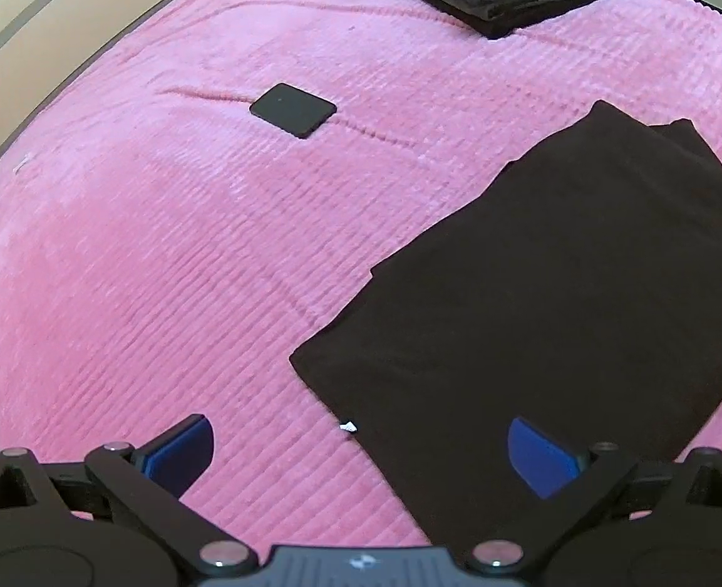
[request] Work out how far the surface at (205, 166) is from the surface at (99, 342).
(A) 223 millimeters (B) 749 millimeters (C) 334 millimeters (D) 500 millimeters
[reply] (C)
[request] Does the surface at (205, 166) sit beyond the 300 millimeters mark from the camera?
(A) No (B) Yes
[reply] (B)
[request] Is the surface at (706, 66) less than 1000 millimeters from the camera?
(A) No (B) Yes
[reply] (B)
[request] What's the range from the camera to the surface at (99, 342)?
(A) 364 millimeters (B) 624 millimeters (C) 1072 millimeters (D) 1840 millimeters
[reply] (B)
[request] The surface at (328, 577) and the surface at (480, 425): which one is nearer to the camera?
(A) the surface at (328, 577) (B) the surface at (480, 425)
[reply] (A)
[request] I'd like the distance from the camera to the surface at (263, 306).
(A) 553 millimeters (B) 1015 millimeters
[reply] (A)
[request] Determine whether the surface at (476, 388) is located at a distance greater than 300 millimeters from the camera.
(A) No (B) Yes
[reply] (B)
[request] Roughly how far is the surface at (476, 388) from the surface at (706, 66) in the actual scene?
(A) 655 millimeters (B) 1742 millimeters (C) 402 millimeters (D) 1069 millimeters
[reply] (A)
